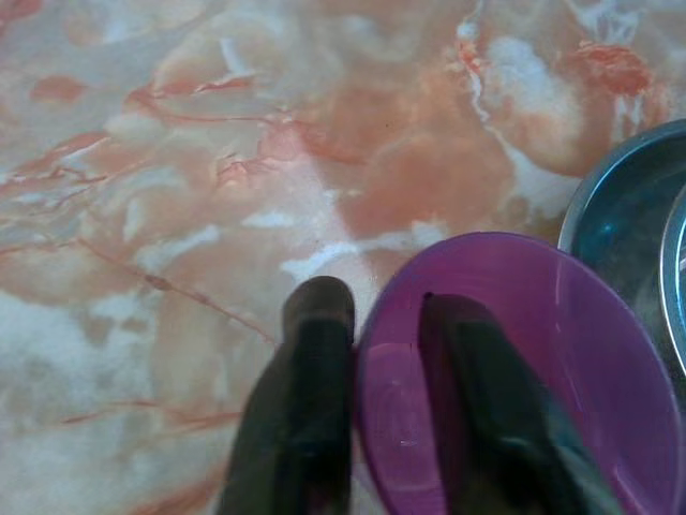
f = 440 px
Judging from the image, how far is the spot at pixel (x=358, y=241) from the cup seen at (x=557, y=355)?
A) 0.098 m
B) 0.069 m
A
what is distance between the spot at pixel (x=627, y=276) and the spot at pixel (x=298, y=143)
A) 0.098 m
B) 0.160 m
B
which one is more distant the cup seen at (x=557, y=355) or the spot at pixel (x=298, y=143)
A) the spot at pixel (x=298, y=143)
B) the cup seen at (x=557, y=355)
A
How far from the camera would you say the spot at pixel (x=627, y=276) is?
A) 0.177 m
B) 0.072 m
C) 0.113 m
A
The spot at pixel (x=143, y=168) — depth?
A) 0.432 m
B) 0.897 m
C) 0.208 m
C
